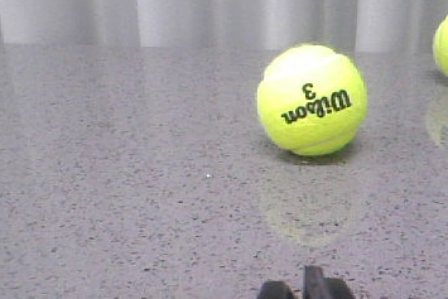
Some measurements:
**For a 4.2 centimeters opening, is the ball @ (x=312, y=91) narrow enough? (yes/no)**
No

